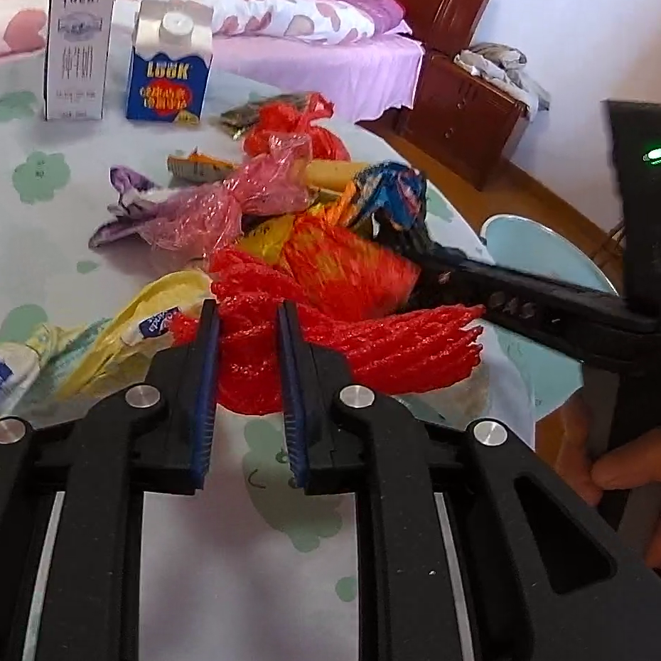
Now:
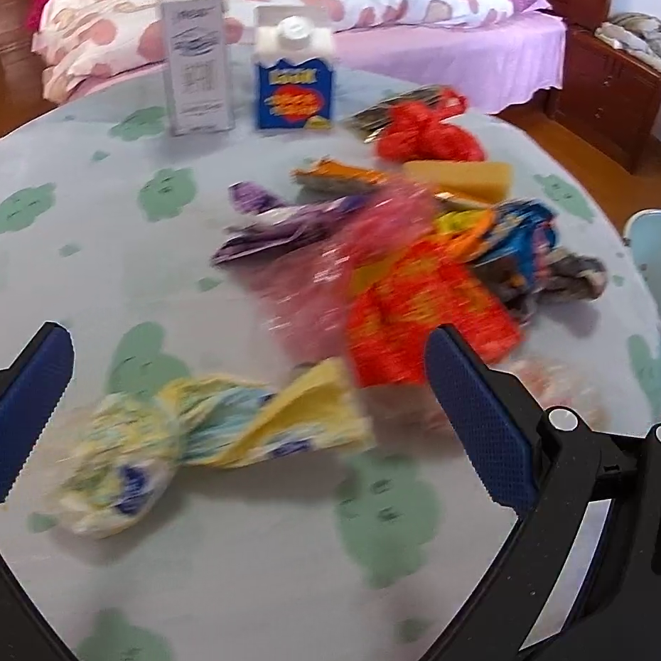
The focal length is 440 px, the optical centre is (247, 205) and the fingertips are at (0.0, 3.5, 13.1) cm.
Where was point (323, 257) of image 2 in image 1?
[203, 209]
